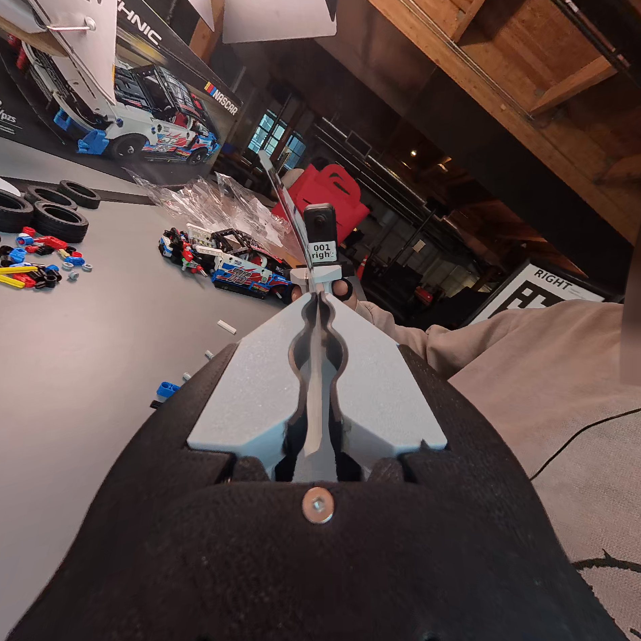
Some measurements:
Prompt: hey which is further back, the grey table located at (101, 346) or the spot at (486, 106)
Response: The spot at (486, 106).

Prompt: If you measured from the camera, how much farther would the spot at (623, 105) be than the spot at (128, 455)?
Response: Approximately 2670 mm.

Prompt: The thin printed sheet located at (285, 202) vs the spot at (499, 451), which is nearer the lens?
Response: The spot at (499, 451).

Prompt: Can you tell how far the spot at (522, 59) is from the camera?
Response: Approximately 2985 mm.

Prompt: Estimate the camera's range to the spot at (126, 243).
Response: Approximately 359 mm.

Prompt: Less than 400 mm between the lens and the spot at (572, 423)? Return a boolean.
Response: True

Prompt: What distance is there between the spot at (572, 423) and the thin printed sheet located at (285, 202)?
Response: Approximately 308 mm.

